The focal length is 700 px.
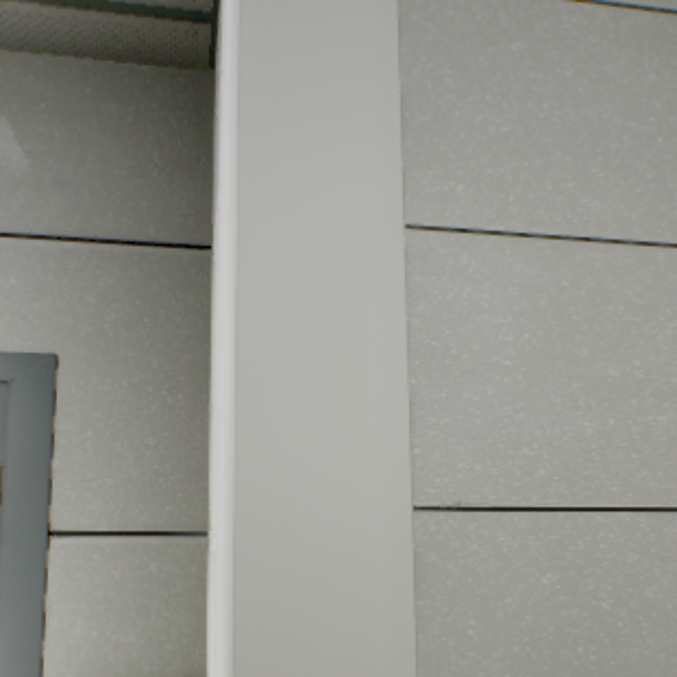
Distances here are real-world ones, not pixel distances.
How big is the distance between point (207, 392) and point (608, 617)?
5.07ft

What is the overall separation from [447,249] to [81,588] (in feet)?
5.26

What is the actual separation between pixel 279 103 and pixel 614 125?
2.11 ft

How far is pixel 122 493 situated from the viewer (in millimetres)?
2198

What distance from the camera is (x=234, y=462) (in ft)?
3.42

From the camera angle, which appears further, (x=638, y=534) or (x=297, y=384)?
(x=638, y=534)

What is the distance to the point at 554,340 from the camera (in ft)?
4.14

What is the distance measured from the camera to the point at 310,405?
1095mm

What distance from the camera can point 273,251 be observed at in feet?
3.80

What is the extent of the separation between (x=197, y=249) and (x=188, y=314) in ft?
0.80

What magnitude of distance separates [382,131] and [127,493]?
1482 millimetres

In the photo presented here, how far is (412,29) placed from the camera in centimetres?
138

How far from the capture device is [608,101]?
1.43 metres

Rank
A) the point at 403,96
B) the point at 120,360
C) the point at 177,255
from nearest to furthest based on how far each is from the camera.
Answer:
the point at 403,96 < the point at 120,360 < the point at 177,255

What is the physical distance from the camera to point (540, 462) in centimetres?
119

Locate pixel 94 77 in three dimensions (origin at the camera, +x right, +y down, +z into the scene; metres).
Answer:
(-0.88, -0.91, 2.61)

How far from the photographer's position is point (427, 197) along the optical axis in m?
1.29

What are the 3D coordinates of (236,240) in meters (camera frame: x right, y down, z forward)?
(-0.17, -0.15, 1.15)

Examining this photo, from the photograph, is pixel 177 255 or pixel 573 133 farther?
pixel 177 255

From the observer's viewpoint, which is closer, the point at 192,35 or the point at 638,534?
the point at 638,534

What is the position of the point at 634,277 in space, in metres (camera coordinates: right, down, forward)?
(0.53, -0.10, 1.34)

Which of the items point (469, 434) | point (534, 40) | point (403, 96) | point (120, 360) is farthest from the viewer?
point (120, 360)

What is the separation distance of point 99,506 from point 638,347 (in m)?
1.66
